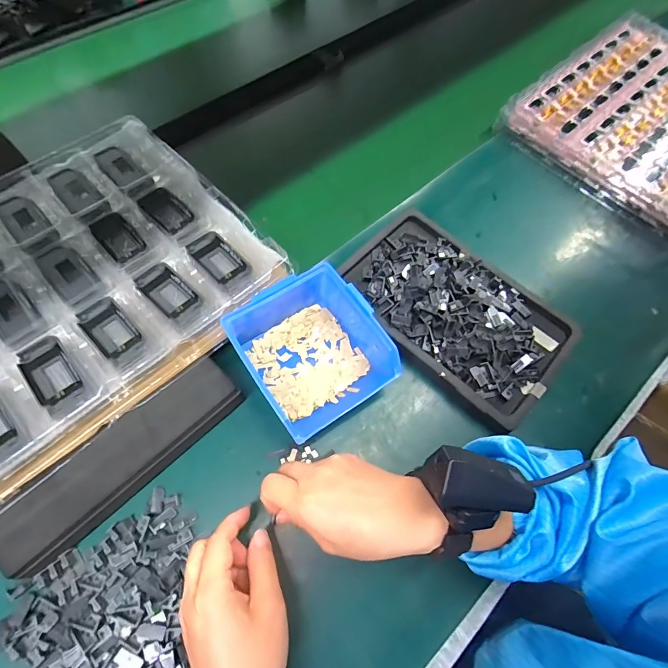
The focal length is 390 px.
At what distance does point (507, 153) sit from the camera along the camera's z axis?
56.3 centimetres

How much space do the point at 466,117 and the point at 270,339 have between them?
1.051m

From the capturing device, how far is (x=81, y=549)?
1.058 ft

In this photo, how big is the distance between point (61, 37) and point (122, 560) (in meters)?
0.825

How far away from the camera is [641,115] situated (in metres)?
0.565

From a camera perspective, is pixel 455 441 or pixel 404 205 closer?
pixel 455 441

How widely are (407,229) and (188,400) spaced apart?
31.2 centimetres

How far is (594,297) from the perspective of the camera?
0.457m

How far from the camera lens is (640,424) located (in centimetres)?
45.5

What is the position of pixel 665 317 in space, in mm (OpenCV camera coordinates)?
(396, -19, 461)

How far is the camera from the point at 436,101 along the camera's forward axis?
115.8 cm

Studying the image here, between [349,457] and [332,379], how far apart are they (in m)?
0.100

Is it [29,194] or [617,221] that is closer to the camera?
[29,194]

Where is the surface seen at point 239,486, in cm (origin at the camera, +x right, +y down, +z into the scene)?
(-8.8, 14.2, 35.4)

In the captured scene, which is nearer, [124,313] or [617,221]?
[124,313]

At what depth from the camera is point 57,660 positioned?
286 millimetres

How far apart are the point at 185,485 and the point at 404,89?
4.091 ft

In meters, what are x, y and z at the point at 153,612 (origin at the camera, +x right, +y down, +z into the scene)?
(-0.144, 0.222, 0.301)

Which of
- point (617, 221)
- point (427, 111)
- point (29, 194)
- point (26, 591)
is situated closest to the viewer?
point (26, 591)

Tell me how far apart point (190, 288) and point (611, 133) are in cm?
60.2

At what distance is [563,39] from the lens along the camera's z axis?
2.765 feet

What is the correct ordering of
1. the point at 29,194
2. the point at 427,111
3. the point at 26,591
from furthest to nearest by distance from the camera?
the point at 427,111 → the point at 29,194 → the point at 26,591

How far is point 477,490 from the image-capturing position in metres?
0.243
